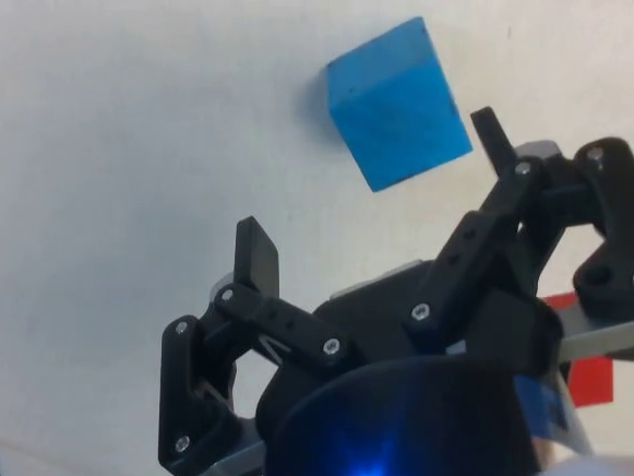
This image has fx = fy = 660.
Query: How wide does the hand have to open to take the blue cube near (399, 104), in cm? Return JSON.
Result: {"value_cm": 4.9}
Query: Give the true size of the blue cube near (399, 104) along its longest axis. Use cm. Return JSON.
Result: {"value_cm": 6.9}
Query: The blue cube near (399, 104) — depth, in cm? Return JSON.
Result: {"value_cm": 28.3}
